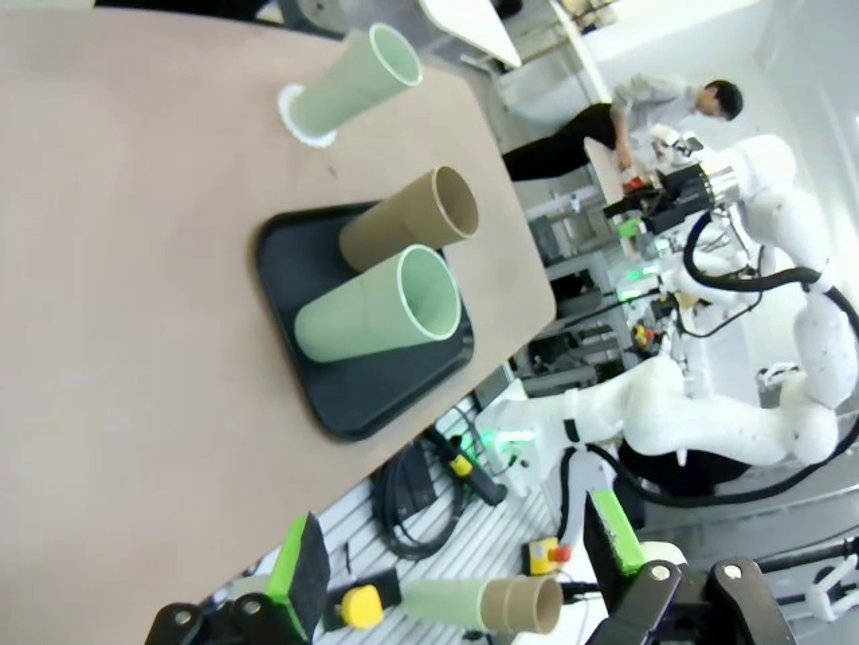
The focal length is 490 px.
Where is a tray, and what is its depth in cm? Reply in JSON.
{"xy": [356, 395], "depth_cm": 54.9}
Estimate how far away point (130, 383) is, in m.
0.349
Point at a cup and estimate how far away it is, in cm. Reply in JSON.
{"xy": [431, 214], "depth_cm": 49.8}
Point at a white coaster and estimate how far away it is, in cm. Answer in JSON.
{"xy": [290, 93], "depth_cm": 57.4}
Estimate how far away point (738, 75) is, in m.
3.195
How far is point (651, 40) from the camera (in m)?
2.941
